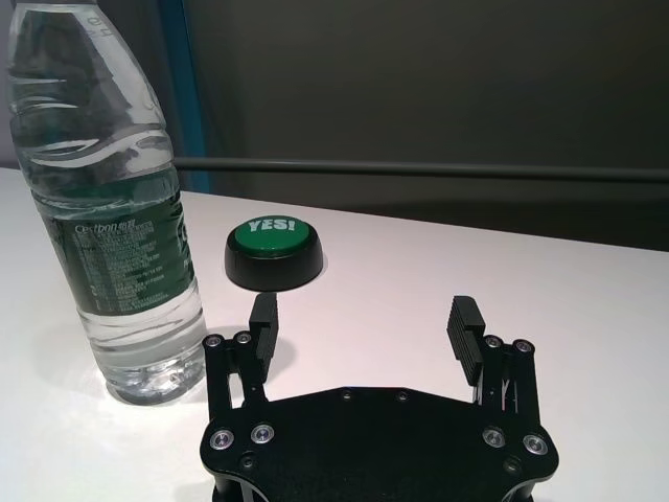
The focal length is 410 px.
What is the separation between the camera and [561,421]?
0.765 feet

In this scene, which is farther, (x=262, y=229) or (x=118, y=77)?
(x=262, y=229)

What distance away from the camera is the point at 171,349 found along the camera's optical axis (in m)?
0.24

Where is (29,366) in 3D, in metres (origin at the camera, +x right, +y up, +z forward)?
(-0.205, -0.074, 0.272)

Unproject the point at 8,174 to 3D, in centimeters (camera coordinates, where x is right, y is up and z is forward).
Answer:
(-47.3, 11.7, 58.8)

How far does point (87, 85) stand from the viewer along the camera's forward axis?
0.17 meters

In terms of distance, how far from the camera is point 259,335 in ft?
0.50

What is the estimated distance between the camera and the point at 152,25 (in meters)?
0.79

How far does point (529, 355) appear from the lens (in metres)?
0.14

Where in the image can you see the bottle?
(123, 241)

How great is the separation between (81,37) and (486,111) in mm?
750

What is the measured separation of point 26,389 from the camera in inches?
10.07

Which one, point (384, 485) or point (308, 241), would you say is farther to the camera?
point (308, 241)

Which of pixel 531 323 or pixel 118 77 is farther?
pixel 531 323

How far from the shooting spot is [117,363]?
23.0cm

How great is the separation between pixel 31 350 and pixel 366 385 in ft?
0.77

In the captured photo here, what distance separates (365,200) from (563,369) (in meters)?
0.69

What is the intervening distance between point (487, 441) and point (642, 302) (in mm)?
304
